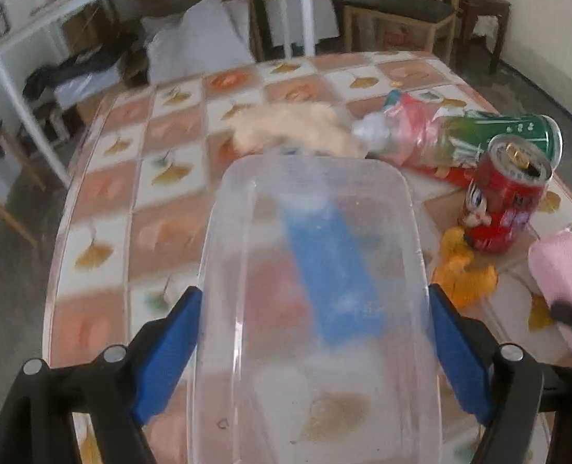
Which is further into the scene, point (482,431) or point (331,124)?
Point (331,124).
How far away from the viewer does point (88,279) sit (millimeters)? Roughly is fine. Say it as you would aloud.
Two hundred seventy-nine millimetres.
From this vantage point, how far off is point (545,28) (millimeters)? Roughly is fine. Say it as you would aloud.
Nine hundred fifty-five millimetres.
